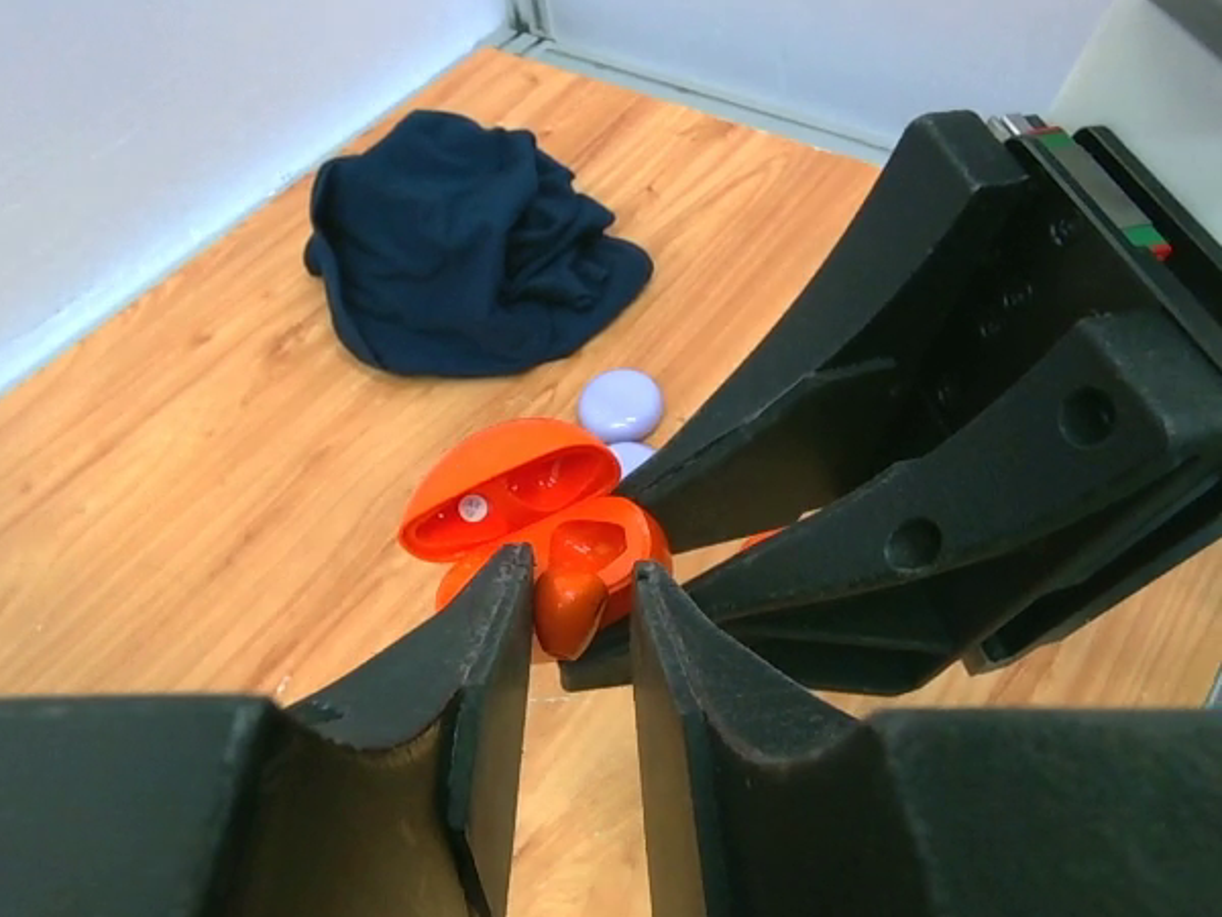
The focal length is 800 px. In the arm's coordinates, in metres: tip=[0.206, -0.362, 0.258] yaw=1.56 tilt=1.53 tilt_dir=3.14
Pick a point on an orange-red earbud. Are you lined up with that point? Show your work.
Orange-red earbud: at (571, 612)
Spot straight below the gripper: (663, 856)
Gap right in the picture: about -0.002 m
Gap up in the picture: about -0.006 m (as if seen from straight overhead; perspective puts the point's pixel above the landing spot)
Picture right, in the arm's axes = (cos(yaw), sin(yaw)) = (cos(1.56), sin(1.56)) = (0.011, 1.000)
Picture up, in the arm's axes = (-sin(yaw), cos(yaw)) = (-1.000, 0.011)
Move = gap right * picture right + gap up * picture up = -0.002 * (0.011, 1.000) + (-0.006) * (-1.000, 0.011) = (0.006, -0.002) m
New position = tip + move = (0.206, -0.362) + (0.006, -0.002) = (0.212, -0.364) m
Distance to move = sqrt(0.006^2 + (-0.002)^2) = 0.006 m
Lined up (within 0.02 m)? 0.006 < 0.02, so yes
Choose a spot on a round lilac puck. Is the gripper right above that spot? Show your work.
Round lilac puck: at (624, 404)
Spot straight below the gripper: (663, 856)
Gap right in the picture: about -0.013 m
Gap up in the picture: about 0.233 m
Picture right, in the arm's axes = (cos(yaw), sin(yaw)) = (cos(1.56), sin(1.56)) = (0.011, 1.000)
Picture up, in the arm's axes = (-sin(yaw), cos(yaw)) = (-1.000, 0.011)
Move = gap right * picture right + gap up * picture up = -0.013 * (0.011, 1.000) + 0.233 * (-1.000, 0.011) = (-0.233, -0.010) m
New position = tip + move = (0.206, -0.362) + (-0.233, -0.010) = (-0.027, -0.372) m
Distance to move = sqrt((-0.233)^2 + (-0.010)^2) = 0.233 m
Lined up (within 0.02 m)? 0.233 >= 0.02, so no
